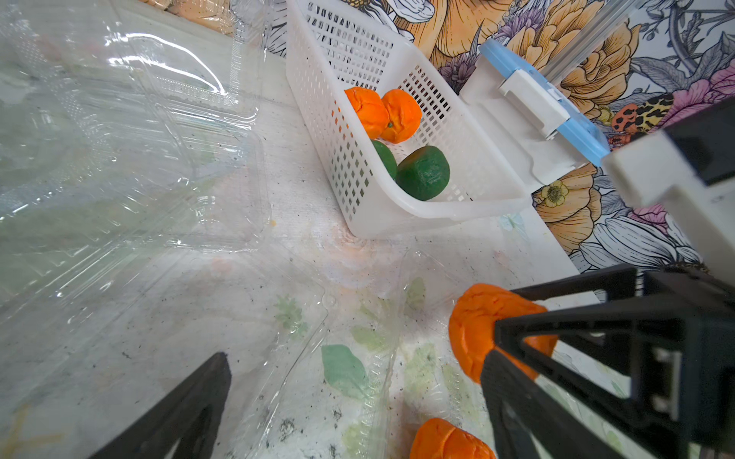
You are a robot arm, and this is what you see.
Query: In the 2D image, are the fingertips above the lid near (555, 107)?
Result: No.
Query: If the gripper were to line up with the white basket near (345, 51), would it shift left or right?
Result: Left.
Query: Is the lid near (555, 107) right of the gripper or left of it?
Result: Right.
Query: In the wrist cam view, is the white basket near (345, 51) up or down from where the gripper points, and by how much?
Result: Up by 5.0 inches.
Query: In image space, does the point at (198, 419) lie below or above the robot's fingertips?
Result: Below.
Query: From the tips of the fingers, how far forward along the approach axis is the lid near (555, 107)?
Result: 12.5 inches.
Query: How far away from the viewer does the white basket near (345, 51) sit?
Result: 15.5 inches.
